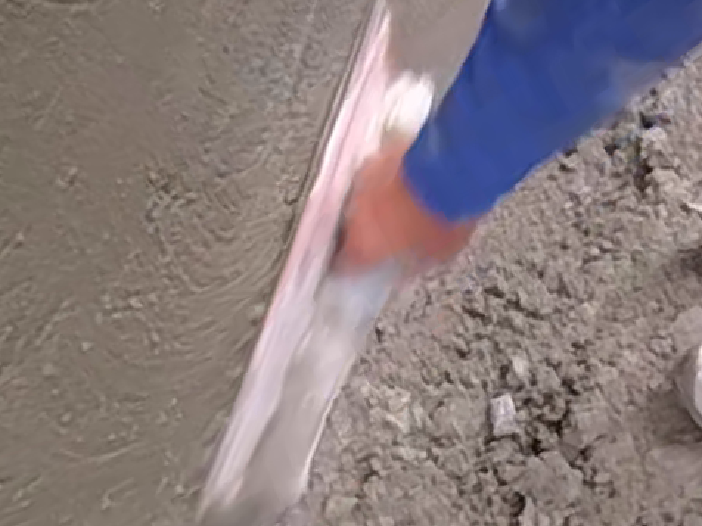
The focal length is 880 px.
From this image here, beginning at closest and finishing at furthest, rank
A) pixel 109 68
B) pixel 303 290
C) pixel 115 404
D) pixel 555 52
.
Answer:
pixel 109 68, pixel 115 404, pixel 555 52, pixel 303 290

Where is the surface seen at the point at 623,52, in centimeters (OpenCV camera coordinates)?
(12.6, -9.7, 40.0)

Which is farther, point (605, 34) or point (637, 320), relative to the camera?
point (637, 320)

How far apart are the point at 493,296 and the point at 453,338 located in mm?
64

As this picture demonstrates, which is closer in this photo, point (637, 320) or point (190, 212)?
point (190, 212)

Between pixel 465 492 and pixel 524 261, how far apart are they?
286 millimetres

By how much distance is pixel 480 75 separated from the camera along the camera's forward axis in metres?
0.460

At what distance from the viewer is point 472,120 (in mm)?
465

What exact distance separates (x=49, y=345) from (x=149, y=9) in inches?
4.64

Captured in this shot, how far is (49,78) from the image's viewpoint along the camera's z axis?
257mm

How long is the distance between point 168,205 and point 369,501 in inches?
15.78

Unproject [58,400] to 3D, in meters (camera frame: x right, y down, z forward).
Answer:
(-0.105, 0.049, 0.322)

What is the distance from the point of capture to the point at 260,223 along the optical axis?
486 mm

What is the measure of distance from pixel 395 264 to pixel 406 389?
0.715 feet

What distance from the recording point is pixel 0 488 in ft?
0.984

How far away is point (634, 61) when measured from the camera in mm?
405

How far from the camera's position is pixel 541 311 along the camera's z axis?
2.684 ft

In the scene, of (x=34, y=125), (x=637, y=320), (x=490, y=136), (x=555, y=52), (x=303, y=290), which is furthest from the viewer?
(x=637, y=320)

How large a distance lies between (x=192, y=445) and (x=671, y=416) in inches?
15.73

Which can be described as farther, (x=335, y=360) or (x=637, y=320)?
(x=637, y=320)

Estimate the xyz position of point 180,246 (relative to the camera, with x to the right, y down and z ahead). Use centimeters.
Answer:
(-7.4, -0.7, 38.7)

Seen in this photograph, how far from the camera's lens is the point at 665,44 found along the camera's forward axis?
398 millimetres

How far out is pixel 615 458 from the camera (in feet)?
2.188
